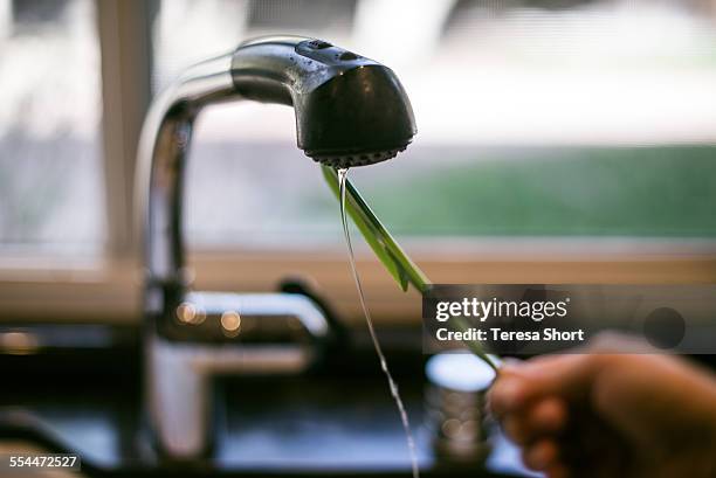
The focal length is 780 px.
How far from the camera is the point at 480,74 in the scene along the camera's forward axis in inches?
34.3

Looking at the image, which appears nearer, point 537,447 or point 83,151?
point 537,447

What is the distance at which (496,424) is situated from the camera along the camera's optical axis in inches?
27.5

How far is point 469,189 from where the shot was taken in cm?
92

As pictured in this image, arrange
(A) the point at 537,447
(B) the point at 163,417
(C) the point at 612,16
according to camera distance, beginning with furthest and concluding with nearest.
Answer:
(C) the point at 612,16 → (B) the point at 163,417 → (A) the point at 537,447

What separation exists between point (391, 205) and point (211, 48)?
0.27m

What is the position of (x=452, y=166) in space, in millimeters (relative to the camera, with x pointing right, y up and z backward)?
(107, 83, -884)

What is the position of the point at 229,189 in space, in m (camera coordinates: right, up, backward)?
(-0.15, 0.06, -0.93)

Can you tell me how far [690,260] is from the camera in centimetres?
76

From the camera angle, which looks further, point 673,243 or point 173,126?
point 673,243

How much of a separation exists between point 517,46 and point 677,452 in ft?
1.62

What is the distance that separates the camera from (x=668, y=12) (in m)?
0.81

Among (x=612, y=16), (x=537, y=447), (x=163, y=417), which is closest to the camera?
(x=537, y=447)

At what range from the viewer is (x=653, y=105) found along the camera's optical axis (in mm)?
846

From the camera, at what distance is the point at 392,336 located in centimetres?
86

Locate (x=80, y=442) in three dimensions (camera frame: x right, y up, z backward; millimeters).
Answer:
(-263, -192, -735)

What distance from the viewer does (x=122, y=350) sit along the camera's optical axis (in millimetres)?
862

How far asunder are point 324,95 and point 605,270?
0.57 m

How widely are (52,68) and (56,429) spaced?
0.42 m

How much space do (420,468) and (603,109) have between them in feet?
1.44

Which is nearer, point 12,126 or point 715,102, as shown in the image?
point 715,102

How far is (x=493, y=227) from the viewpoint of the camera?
2.98ft

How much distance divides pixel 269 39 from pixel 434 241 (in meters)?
0.49
